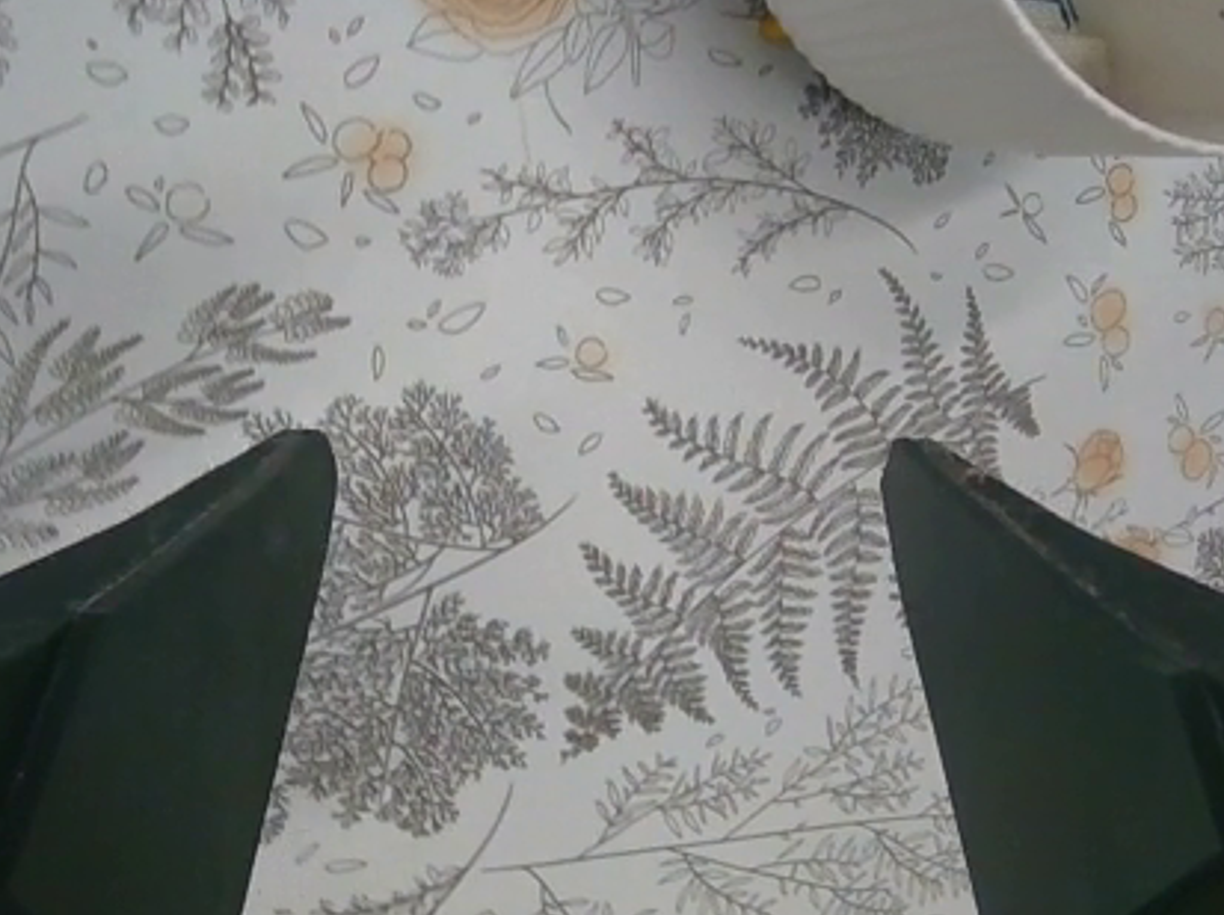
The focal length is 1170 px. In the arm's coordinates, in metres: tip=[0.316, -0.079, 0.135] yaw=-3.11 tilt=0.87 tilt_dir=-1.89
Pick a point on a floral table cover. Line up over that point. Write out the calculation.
Floral table cover: pixel (235, 31)
Spot straight below the gripper: (411, 362)
Offset right in the image ≈ -0.037 m
Offset up in the image ≈ 0.069 m
Image right, in the arm's axes = (cos(yaw), sin(yaw)) = (cos(-3.11), sin(-3.11)) = (-1.000, -0.032)
Image up, in the arm's axes = (-sin(yaw), cos(yaw)) = (0.032, -1.000)
Move = offset right × image right + offset up × image up = -0.037 × (-1.000, -0.032) + 0.069 × (0.032, -1.000) = (0.039, -0.068) m
Goal = tip + move = (0.316, -0.079) + (0.039, -0.068) = (0.355, -0.147) m
Distance to move = √(0.039² + (-0.068)²) = 0.078 m
Already lined up (within 0.02 m)? 0.078 ≥ 0.02, so no
